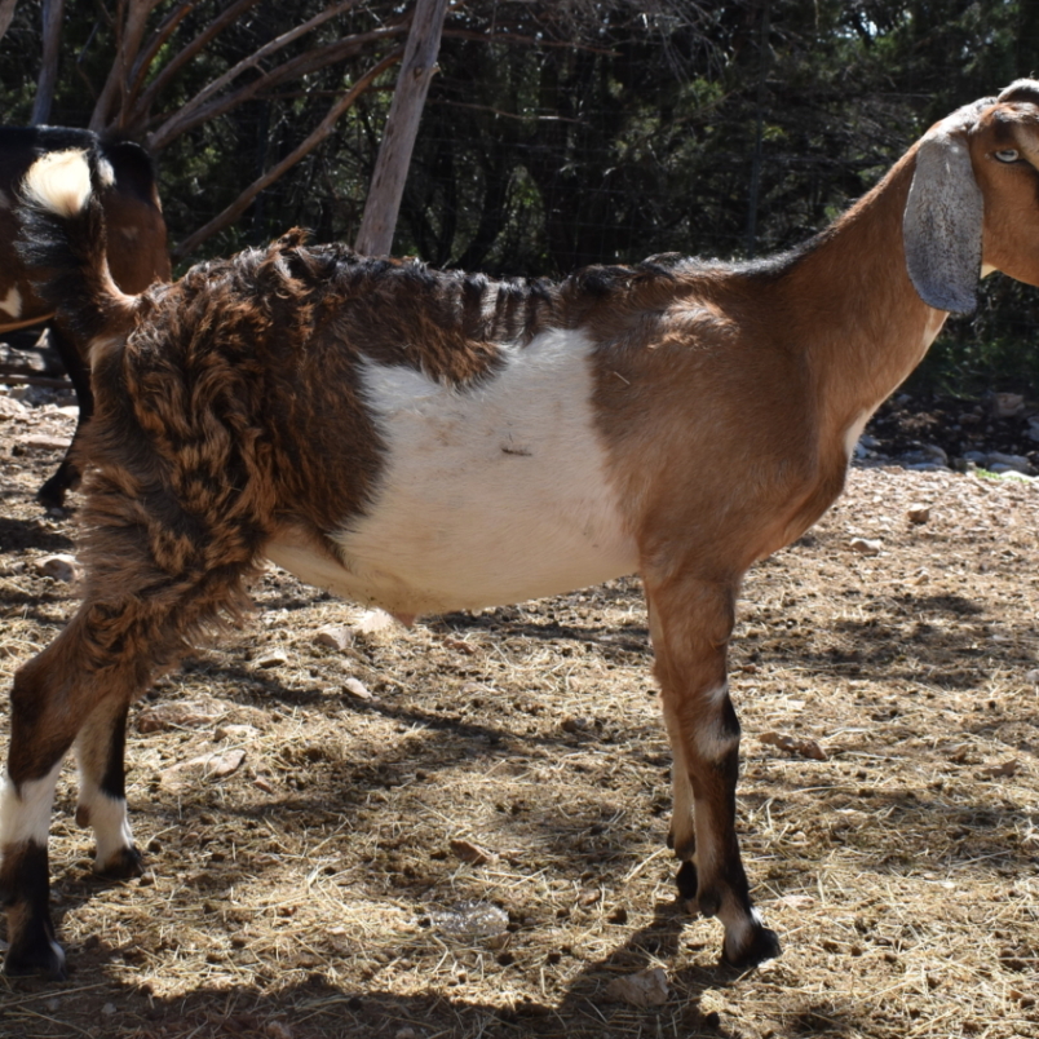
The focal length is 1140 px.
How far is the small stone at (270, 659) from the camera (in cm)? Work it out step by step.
Opposite edges: (252, 664), (287, 655)
Actual size ≈ 14.3 cm
Size in the image = sqrt((287 - 252)^2 + (664 - 655)^2) = 36 px
Depth = focal length * actual size / size in the image = 1140 * 14.3 / 36 = 452.8 cm
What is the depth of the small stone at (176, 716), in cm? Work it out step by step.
Opposite edges: (136, 720), (228, 708)
Actual size ≈ 33.3 cm
Size in the image = sqrt((228 - 136)^2 + (720 - 708)^2) = 93 px
Depth = focal length * actual size / size in the image = 1140 * 33.3 / 93 = 408.2 cm
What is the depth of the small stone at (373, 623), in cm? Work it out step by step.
Opposite edges: (352, 627), (393, 618)
Actual size ≈ 18.5 cm
Size in the image = sqrt((393 - 352)^2 + (627 - 618)^2) = 42 px
Depth = focal length * actual size / size in the image = 1140 * 18.5 / 42 = 502.1 cm
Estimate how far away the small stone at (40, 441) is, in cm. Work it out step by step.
Opposite edges: (16, 439), (70, 444)
Actual size ≈ 35.4 cm
Size in the image = sqrt((70 - 16)^2 + (444 - 439)^2) = 54 px
Depth = focal length * actual size / size in the image = 1140 * 35.4 / 54 = 747.3 cm
